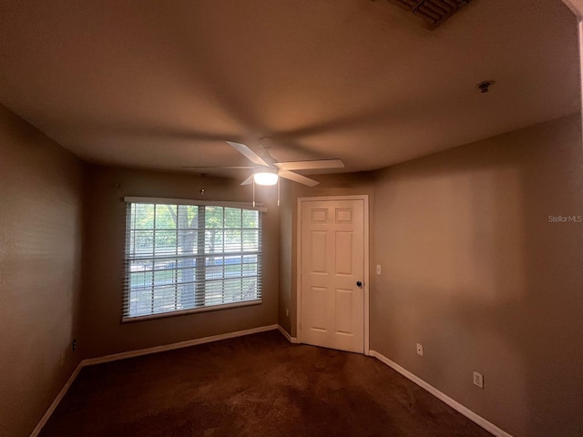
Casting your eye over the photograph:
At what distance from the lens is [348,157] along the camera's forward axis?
280 centimetres

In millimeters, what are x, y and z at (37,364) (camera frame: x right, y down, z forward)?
(-2093, 1206, 2109)

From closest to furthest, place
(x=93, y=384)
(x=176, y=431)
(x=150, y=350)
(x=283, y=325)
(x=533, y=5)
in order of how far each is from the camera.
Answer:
(x=533, y=5), (x=176, y=431), (x=93, y=384), (x=150, y=350), (x=283, y=325)

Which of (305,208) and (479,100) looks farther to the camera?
(305,208)

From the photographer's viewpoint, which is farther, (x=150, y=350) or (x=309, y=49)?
(x=150, y=350)

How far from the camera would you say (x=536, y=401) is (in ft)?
6.17

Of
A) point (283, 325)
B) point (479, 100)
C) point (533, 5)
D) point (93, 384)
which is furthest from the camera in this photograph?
point (283, 325)

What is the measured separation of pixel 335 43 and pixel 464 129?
4.93 ft

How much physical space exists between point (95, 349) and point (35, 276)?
1677mm

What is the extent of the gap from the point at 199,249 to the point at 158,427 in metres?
2.12

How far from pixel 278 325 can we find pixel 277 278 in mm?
792

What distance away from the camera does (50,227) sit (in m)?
2.32

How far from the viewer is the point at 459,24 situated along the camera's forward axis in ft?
3.10

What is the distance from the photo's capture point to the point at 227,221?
4.02 metres

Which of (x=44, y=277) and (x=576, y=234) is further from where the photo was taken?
(x=44, y=277)

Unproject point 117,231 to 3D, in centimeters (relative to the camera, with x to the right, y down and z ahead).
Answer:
(-229, 17, 335)

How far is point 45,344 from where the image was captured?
7.32ft

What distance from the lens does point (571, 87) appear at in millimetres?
1359

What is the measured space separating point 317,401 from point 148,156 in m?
3.07

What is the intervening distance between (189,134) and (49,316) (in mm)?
2096

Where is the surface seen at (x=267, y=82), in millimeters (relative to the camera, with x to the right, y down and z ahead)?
(-126, -708, 1330)

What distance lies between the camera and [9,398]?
175 cm

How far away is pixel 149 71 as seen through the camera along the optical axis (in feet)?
4.09
